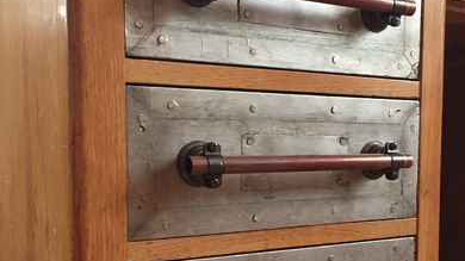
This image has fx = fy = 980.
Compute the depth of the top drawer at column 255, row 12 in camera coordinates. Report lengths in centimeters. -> 97.5 cm
